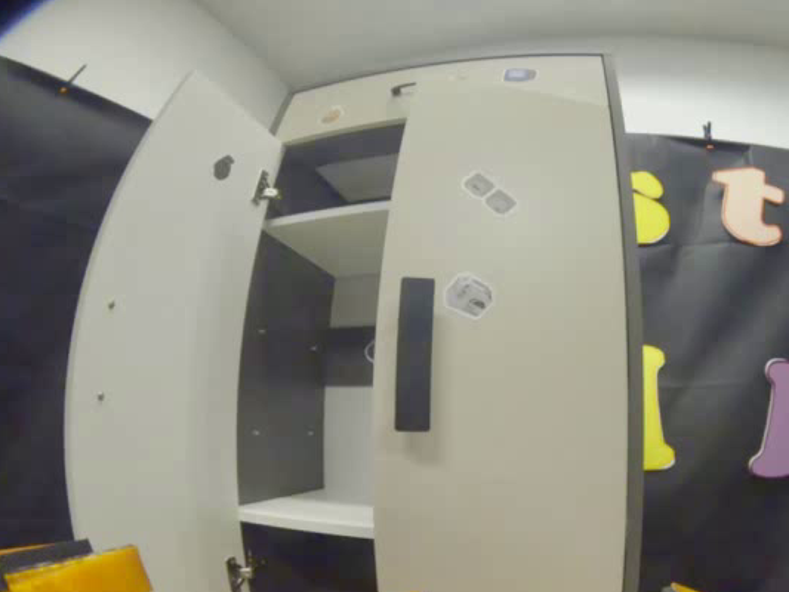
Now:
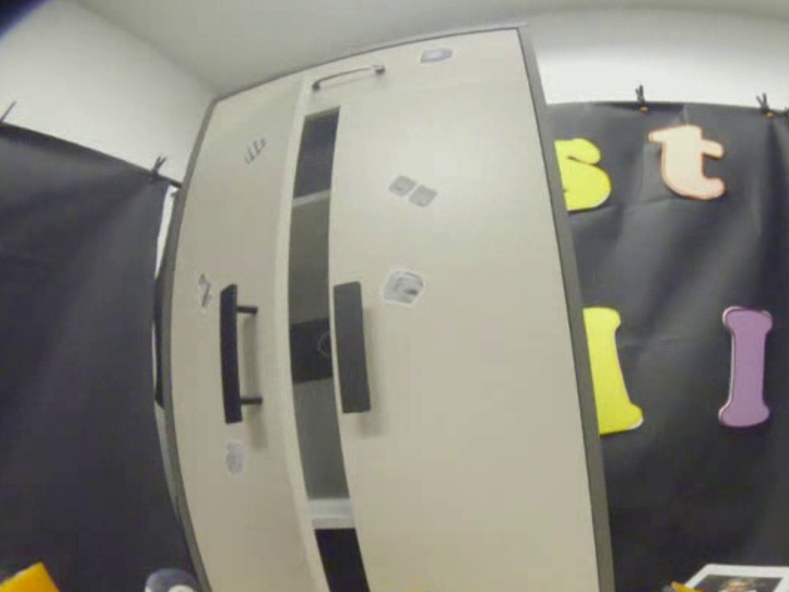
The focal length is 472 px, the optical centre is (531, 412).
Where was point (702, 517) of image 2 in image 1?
[719, 563]
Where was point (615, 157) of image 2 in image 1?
[677, 194]
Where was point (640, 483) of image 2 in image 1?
[663, 524]
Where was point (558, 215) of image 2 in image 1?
[627, 242]
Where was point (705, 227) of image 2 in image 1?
[758, 273]
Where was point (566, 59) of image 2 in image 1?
[640, 89]
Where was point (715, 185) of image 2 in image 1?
[772, 232]
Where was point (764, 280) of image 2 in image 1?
out of view
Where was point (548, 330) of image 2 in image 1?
[609, 353]
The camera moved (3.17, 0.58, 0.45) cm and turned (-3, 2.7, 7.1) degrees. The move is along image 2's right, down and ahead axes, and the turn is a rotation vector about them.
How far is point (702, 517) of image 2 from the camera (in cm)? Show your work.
Match in image 1: (719, 563)
Lens distortion: too large to triangulate
Estimated depth ~ 99.2 cm
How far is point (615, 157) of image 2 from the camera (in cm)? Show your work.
Match in image 1: (677, 194)
Lens distortion: too large to triangulate
Estimated depth ~ 100.0 cm
